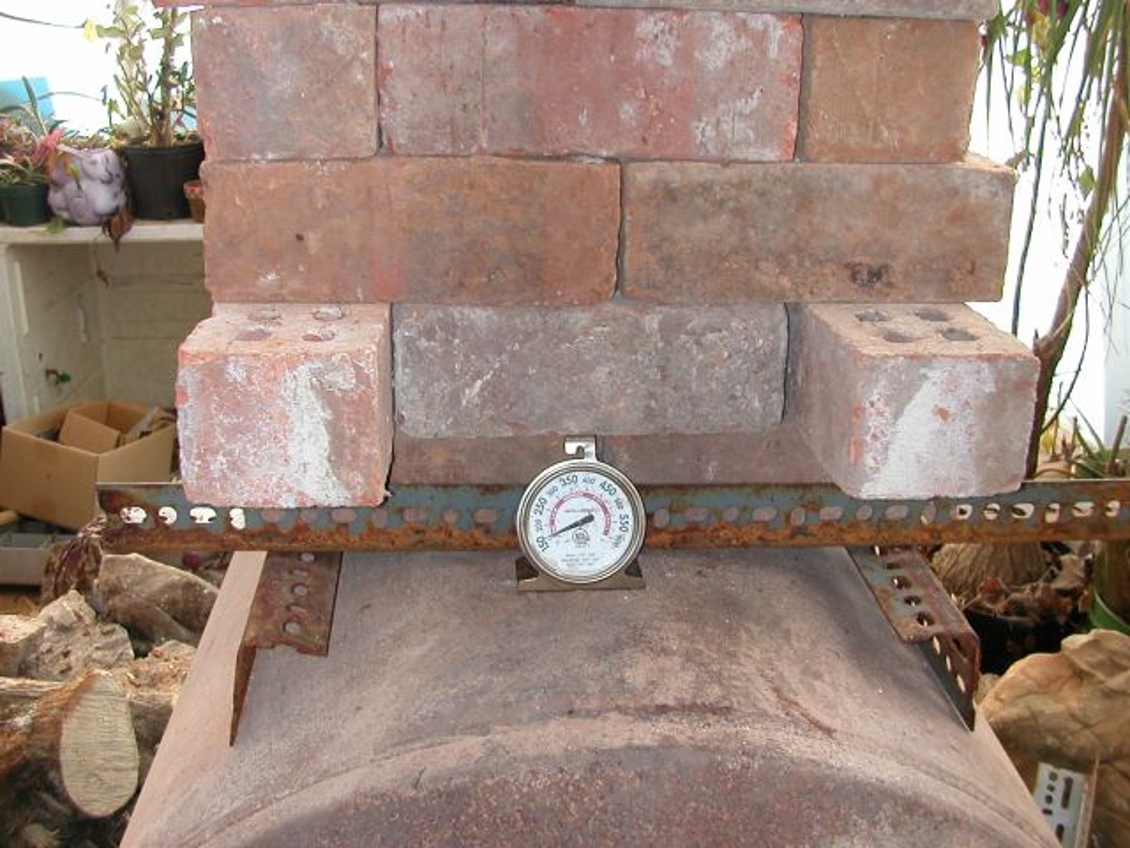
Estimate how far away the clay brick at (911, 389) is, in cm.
65.2
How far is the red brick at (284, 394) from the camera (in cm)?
62.9
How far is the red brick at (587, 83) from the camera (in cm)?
64.2
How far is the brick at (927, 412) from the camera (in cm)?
65.2
